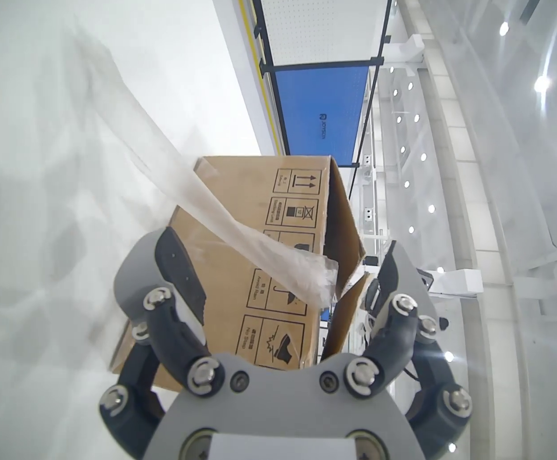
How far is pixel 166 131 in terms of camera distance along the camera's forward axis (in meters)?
0.215

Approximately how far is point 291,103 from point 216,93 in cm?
248.2

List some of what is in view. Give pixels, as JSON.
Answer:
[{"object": "loose tape strip", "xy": [243, 237]}]

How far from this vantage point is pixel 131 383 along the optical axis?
0.222 ft

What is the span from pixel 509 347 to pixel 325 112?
5.676 meters

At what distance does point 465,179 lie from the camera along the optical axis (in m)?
4.716

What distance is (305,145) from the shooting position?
9.658 feet

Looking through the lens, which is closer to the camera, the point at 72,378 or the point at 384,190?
the point at 72,378

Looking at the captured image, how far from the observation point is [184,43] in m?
0.223

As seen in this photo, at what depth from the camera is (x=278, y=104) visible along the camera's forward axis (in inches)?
96.26

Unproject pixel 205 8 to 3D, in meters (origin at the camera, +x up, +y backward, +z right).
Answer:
(0.272, -0.246, -0.091)

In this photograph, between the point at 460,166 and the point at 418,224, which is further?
the point at 418,224

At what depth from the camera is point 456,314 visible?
4830 mm

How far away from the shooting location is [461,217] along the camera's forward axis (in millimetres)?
4977

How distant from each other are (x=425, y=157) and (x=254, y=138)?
23.071ft

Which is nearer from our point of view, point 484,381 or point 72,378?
point 72,378

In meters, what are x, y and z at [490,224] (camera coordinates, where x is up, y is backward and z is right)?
(0.127, -4.458, 4.793)

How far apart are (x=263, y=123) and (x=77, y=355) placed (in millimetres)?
2472
